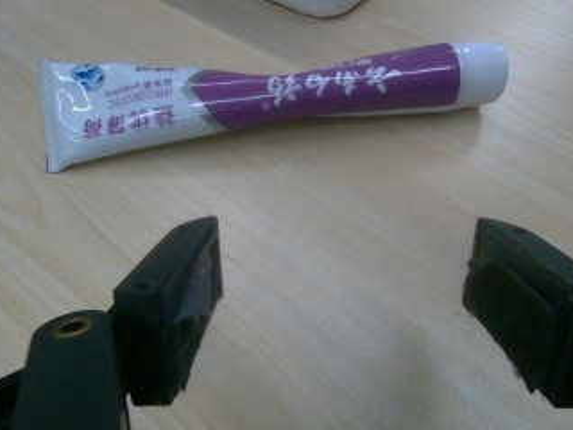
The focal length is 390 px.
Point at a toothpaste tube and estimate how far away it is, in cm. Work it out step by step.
Position in the image: (120, 108)
Endpoints: (46, 116), (499, 96)
Size in pixels = √((499 − 46)² + (116 − 96)²) = 453 px
Physical size ≈ 19.0 cm
Distance = focal length × physical size / size in pixels = 390 × 19.0 / 453 = 16.4 cm
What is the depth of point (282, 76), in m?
0.156
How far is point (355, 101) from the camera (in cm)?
15.8
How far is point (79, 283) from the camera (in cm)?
13.7
